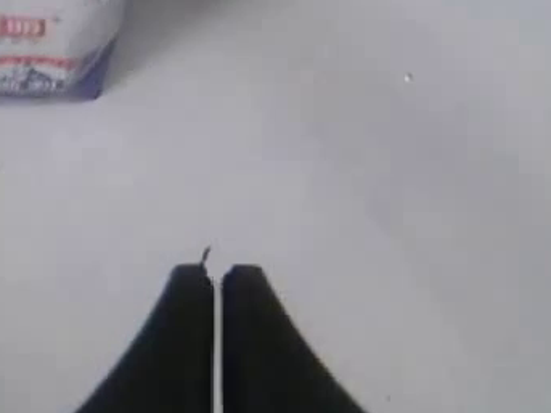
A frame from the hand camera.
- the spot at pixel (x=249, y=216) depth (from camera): 25.2 cm.
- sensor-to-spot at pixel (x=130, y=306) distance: 23.7 cm.
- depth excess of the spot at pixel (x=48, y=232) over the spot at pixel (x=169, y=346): 14.1 cm.
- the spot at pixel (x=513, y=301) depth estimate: 27.4 cm.
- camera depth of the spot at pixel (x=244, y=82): 25.9 cm.
